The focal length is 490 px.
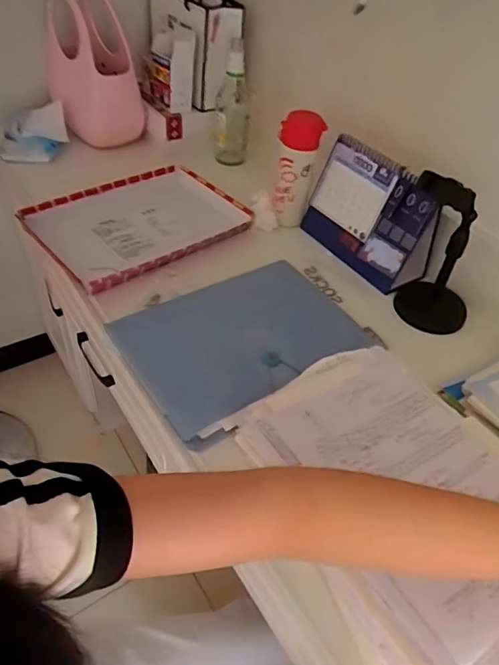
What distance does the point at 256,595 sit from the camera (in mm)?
544

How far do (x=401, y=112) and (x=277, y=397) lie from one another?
1.615 ft

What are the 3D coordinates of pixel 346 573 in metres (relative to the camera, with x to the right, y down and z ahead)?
(0.090, 0.224, 0.453)

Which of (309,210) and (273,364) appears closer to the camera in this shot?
(273,364)

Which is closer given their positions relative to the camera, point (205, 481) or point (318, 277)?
point (205, 481)

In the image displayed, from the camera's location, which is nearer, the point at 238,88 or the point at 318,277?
the point at 318,277

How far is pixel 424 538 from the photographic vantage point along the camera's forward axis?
0.30 m

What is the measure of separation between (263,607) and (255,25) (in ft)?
3.13

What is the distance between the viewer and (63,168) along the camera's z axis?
102.6 centimetres

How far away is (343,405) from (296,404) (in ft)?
0.18

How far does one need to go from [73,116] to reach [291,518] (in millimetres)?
1032

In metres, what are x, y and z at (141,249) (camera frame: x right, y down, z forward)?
(-0.182, -0.140, 0.824)

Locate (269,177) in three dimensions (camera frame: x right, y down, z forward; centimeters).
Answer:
(4.3, -34.1, 107.4)

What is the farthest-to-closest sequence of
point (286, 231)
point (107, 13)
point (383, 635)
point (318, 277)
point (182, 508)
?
point (107, 13), point (286, 231), point (318, 277), point (383, 635), point (182, 508)

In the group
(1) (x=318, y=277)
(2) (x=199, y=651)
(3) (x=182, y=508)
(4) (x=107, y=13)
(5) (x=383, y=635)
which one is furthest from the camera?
(4) (x=107, y=13)

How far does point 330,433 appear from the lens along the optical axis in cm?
52.4

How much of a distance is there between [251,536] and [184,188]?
30.44 inches

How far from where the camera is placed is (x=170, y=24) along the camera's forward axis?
1021mm

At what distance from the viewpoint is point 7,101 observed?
1029 mm

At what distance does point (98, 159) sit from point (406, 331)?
2.486ft

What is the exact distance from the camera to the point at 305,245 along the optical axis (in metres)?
0.86

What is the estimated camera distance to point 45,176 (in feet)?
3.35

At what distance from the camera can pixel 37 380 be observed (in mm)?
1505
